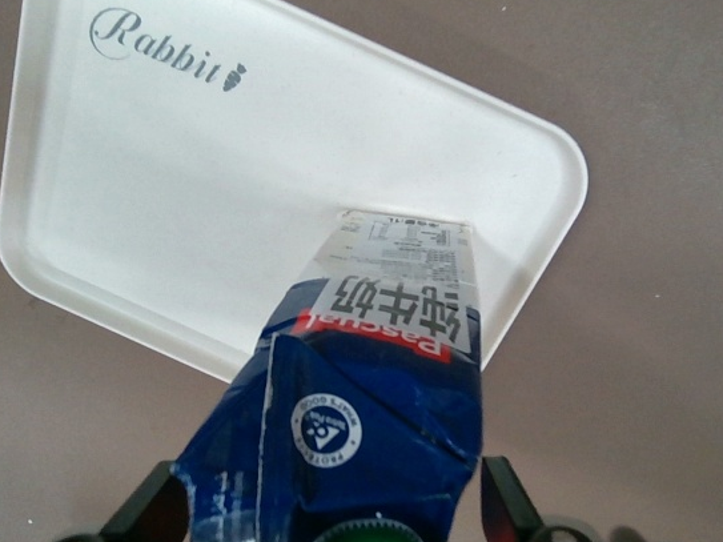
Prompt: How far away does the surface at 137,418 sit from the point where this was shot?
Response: 369 mm.

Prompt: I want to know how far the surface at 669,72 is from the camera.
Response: 247 mm.

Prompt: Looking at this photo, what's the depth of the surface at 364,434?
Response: 121 mm.

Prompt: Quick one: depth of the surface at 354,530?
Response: 113 mm.

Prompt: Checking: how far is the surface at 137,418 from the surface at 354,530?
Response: 306 mm.

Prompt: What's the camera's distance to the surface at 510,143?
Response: 265 mm.

